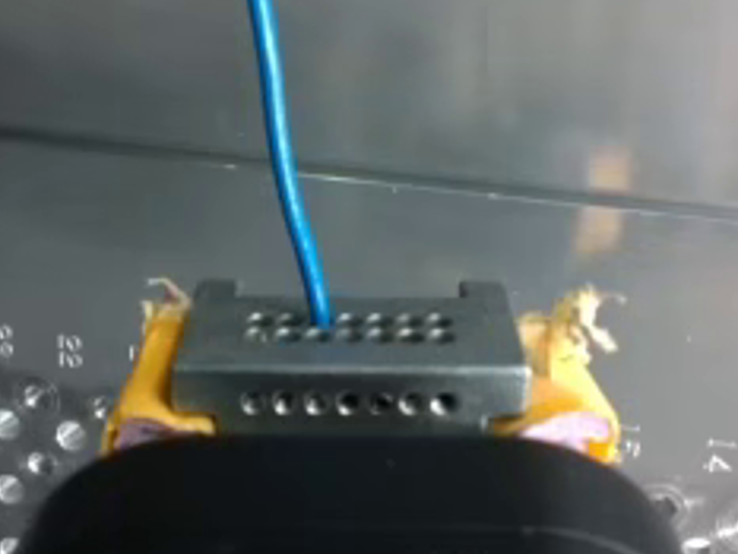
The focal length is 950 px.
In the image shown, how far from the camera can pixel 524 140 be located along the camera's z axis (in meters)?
0.202

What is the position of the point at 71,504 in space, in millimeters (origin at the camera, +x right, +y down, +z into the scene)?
(-25, 19, 80)

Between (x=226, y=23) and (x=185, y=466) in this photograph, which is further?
(x=226, y=23)

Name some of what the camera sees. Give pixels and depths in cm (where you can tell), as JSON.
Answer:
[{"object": "blue cable", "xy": [270, 96]}, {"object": "grey connector", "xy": [346, 346], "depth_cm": 11.5}]

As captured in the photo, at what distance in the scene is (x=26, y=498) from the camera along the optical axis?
0.861 feet

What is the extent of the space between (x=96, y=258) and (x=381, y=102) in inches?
3.27

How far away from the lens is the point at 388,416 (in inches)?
4.48

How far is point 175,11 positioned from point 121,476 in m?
0.152

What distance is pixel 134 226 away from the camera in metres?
0.230

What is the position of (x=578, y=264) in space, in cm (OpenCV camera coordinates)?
(4.5, -0.3, 20.7)

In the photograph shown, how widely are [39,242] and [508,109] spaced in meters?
0.121

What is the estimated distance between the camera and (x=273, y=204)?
0.720 feet

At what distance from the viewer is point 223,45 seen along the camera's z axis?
0.693 ft

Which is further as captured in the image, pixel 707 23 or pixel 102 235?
pixel 102 235

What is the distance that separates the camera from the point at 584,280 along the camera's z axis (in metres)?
0.208

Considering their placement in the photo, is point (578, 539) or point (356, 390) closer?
point (578, 539)

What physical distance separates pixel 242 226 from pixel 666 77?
99mm

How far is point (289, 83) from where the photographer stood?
21.0cm
